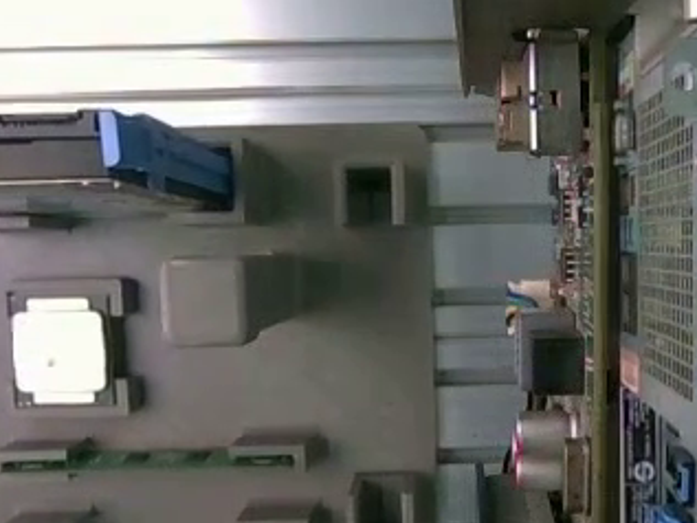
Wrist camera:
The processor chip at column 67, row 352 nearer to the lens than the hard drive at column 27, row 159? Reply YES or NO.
NO

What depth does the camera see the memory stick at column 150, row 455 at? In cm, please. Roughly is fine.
43 centimeters

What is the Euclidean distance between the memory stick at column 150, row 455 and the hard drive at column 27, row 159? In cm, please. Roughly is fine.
19 centimeters

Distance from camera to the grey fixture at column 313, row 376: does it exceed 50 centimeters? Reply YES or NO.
NO

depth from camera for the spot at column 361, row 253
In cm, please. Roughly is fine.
42 centimeters

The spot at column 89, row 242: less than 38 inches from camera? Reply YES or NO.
YES

